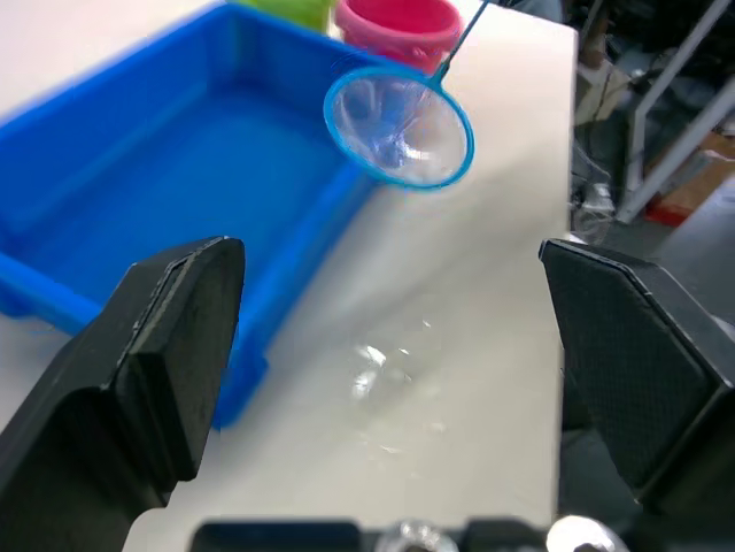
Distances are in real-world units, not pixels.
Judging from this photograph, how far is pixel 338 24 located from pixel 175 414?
39.8 cm

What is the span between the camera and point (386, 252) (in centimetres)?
30.7

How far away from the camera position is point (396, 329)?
0.274 meters

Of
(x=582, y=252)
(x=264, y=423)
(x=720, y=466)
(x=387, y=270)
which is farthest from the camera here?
(x=387, y=270)

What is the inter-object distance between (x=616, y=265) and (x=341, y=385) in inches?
7.47

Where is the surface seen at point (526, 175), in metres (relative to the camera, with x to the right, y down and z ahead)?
(0.143, -0.091, 0.396)

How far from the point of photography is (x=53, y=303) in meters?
0.190

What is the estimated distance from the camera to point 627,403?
0.069 metres

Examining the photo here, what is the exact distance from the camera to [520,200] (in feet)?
1.214

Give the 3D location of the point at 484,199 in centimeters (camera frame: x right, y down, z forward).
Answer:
(9.5, -6.2, 35.9)

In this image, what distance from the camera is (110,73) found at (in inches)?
10.84

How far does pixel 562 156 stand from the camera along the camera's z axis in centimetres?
43.0

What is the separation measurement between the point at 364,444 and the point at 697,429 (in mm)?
184

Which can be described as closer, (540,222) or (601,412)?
(601,412)

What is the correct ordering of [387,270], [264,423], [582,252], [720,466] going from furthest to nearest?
[387,270]
[264,423]
[582,252]
[720,466]

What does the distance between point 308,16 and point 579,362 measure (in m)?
0.399

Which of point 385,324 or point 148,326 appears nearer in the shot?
point 148,326

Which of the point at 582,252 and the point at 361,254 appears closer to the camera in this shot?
the point at 582,252

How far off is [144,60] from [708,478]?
34.9cm

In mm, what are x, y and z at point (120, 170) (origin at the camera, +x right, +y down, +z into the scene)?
(-163, -71, 293)

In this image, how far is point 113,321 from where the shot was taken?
0.198 feet

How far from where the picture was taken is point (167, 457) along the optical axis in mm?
68

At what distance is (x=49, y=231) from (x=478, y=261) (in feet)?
0.891
